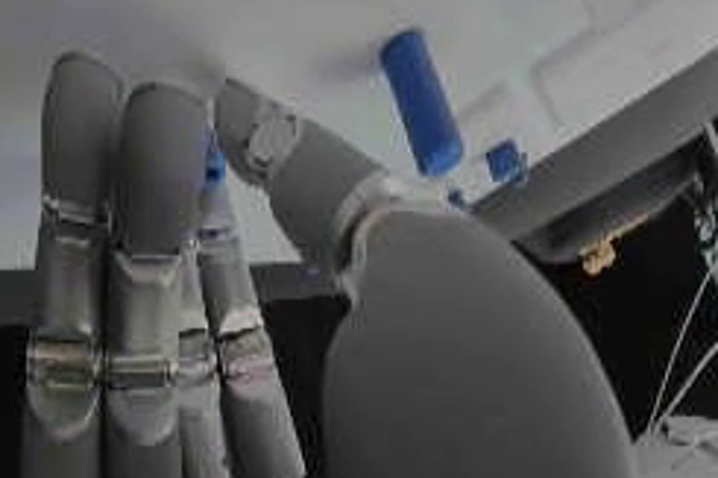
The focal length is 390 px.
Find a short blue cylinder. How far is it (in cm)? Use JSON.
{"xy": [414, 80], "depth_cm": 11.9}
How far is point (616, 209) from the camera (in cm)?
109.8
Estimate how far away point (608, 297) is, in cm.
224.5
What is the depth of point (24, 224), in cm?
15.4
